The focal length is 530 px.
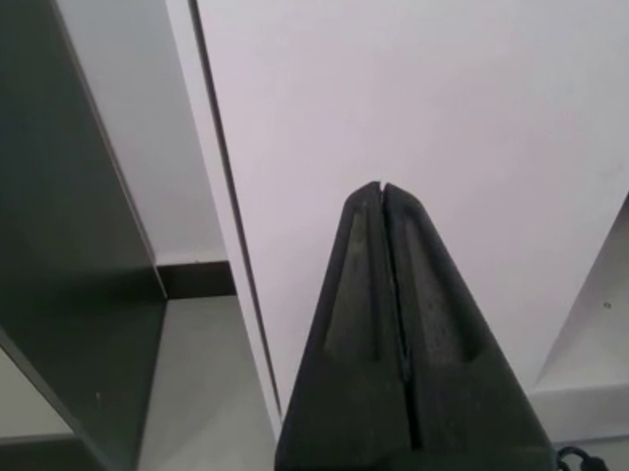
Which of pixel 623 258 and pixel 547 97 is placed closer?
pixel 547 97

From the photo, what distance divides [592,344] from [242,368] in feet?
1.51

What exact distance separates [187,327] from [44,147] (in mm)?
384

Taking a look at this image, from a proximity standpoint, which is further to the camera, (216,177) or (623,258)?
(623,258)

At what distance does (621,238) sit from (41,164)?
690mm

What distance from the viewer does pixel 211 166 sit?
0.31 meters

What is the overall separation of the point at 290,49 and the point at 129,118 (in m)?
0.43

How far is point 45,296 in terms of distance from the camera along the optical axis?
491 mm

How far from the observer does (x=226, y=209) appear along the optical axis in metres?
0.34

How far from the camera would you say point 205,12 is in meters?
0.25

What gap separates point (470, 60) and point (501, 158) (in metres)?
0.07

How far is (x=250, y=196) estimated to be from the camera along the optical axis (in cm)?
33.1

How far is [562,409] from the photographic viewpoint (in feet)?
1.95

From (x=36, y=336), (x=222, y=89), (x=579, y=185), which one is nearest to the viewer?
(x=222, y=89)

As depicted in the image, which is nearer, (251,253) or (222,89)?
(222,89)

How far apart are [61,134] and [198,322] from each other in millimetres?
368

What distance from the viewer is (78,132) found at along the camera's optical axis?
577 mm

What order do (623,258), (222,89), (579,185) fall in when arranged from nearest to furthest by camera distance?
1. (222,89)
2. (579,185)
3. (623,258)

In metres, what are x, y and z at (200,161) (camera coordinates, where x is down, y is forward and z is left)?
(-0.096, 0.682, 0.146)

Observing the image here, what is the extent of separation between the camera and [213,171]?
31.6 cm

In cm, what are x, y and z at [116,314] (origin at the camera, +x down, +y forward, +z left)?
(9.6, 65.3, 24.0)

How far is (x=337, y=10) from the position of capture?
24.9 cm

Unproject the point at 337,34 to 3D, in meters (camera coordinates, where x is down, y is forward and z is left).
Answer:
(-0.100, 0.258, -0.011)
